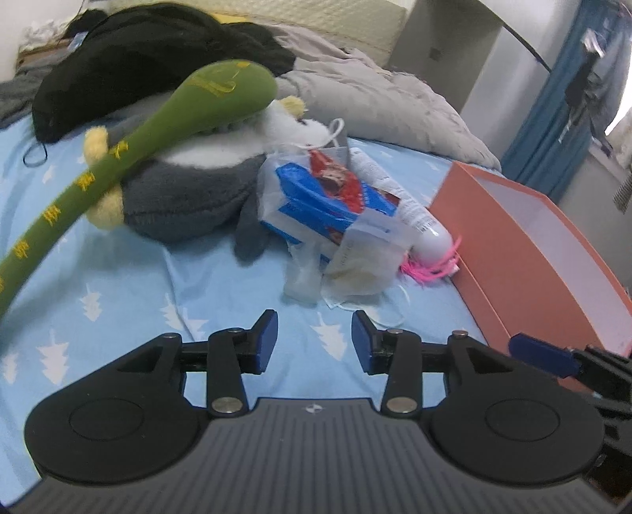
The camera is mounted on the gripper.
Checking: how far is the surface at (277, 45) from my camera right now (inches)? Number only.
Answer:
28.2
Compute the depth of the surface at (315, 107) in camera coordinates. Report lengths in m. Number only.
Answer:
0.512
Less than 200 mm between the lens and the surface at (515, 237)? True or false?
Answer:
false
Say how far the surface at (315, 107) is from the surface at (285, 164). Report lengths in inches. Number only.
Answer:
12.3
